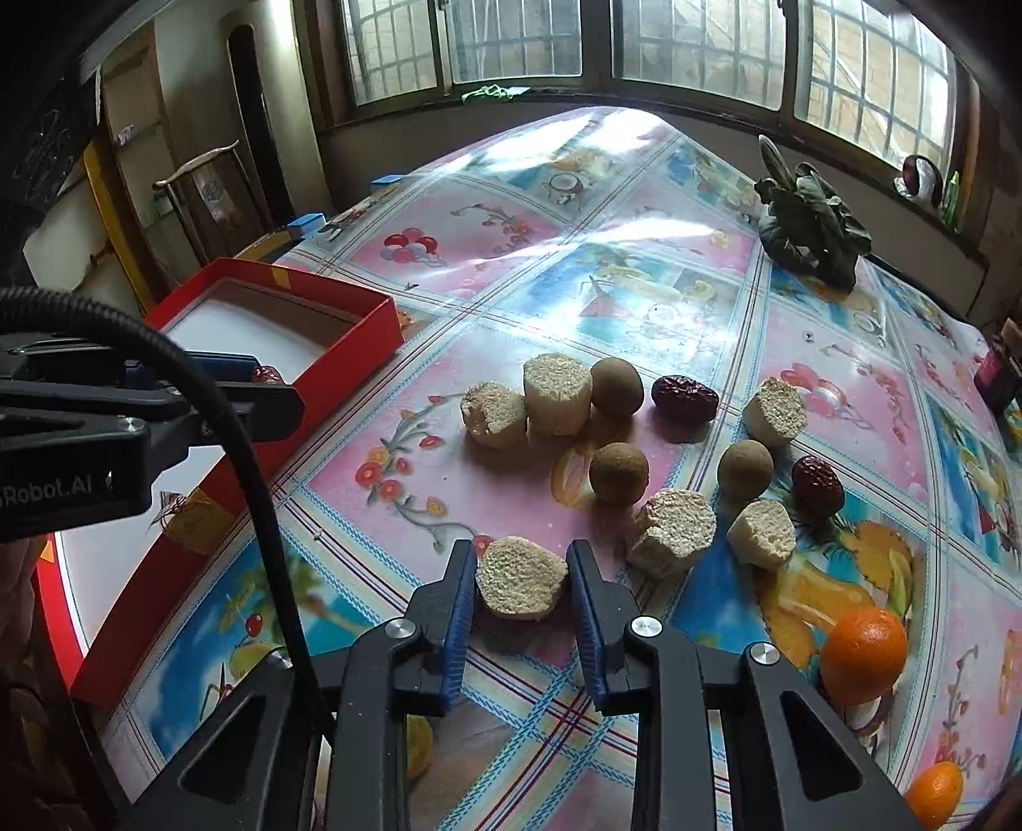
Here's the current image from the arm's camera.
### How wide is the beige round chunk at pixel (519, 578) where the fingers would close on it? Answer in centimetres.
Around 2.5 cm.

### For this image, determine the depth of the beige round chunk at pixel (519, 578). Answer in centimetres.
Around 11.0 cm.

